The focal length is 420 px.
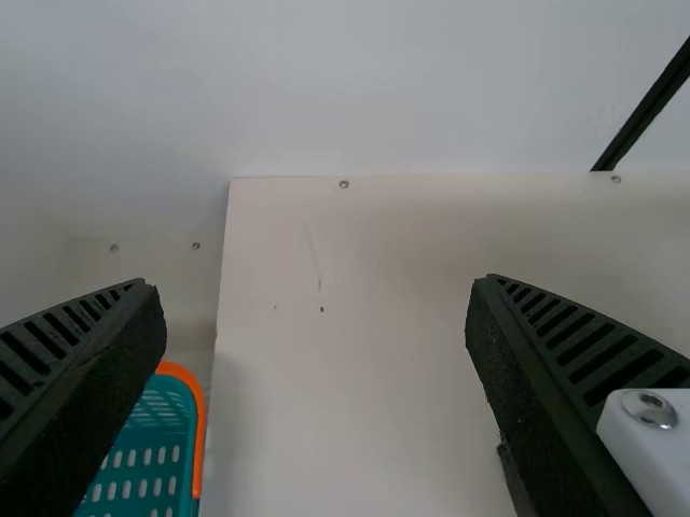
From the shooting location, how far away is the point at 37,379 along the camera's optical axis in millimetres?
75

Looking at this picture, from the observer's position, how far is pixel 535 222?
61.1cm

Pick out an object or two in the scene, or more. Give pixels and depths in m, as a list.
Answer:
- teal basket [140,452]: 0.547 m

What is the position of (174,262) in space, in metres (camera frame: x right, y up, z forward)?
(-0.291, -0.018, 0.714)

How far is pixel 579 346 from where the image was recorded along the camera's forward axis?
0.272 ft

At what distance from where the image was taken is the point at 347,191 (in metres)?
0.63

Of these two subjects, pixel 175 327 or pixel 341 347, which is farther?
pixel 175 327

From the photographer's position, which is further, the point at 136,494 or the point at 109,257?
the point at 109,257

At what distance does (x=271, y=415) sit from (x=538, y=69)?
51.5 centimetres

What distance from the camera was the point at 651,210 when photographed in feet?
2.09

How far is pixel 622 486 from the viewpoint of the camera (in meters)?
0.06

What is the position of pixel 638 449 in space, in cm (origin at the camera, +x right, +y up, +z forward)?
(4.1, -2.8, 5.8)

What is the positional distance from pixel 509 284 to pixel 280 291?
1.460 feet

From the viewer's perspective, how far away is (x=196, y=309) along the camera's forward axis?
2.193ft

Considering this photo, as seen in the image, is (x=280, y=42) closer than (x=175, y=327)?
Yes

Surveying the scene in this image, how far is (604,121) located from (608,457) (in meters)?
0.66

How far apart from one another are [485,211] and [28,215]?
2.267ft

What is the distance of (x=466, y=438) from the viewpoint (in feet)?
1.47
